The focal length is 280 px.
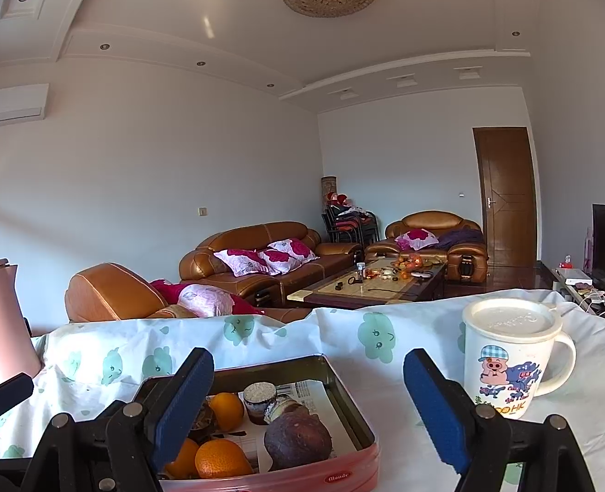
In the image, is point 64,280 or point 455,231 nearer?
point 64,280

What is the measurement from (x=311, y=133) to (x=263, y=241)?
2.46 m

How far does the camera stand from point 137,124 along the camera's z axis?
7.437 ft

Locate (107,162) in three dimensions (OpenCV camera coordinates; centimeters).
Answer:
(-175.1, -79.9, 203.7)

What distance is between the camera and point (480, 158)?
11.283 ft

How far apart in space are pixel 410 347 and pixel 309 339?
119mm

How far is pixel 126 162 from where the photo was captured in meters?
2.20

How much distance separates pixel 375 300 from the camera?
4.949ft

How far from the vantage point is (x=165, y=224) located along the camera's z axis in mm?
2537

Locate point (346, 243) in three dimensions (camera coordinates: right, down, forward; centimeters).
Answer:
(58.7, -3.1, 376.2)

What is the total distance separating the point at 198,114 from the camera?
2855 mm

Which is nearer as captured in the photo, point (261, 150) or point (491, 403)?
point (491, 403)

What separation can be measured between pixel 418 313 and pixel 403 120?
14.690 ft

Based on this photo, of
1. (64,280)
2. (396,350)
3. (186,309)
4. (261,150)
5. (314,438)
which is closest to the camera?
(314,438)

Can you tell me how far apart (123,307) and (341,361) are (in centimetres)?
113.7

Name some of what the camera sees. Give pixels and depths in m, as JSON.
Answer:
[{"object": "dull purple fruit", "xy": [298, 440], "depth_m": 0.156}]

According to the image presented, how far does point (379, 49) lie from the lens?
9.032ft

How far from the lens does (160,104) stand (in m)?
2.45
